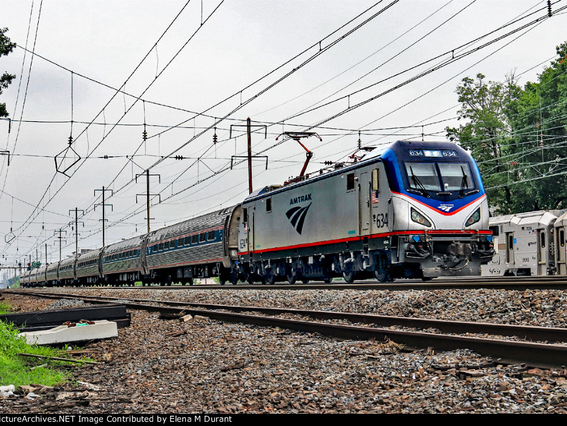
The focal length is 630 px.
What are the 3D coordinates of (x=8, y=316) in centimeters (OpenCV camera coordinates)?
(-507, 191, 1175)

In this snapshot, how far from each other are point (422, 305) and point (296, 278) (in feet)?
37.7

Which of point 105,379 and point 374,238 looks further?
point 374,238

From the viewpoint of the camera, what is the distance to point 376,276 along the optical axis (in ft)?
59.5

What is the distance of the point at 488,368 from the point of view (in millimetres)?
6465

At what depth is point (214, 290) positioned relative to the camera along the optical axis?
23.2m

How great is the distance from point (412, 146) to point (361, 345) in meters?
9.21

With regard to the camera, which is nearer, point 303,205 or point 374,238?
point 374,238

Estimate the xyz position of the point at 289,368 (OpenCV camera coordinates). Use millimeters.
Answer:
(69, 1776, 7226)

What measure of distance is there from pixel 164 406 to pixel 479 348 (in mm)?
3523

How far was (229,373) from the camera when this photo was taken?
7.22 meters

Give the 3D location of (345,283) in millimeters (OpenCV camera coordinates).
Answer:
(1916, 2158, 19430)

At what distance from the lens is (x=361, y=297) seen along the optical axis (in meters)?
13.8

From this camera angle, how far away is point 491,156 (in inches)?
1886

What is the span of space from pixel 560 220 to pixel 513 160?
51.7 ft

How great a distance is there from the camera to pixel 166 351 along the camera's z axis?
936 cm

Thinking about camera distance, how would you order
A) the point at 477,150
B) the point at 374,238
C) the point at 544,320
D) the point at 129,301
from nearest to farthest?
the point at 544,320, the point at 374,238, the point at 129,301, the point at 477,150

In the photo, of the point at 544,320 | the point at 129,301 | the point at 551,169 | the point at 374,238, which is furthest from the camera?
the point at 551,169

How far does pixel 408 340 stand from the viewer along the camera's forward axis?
8.03m

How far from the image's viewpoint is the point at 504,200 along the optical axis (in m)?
45.6

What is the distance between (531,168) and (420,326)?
3441cm

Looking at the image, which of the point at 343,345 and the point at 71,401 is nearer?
the point at 71,401

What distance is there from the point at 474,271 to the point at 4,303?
20.6 meters
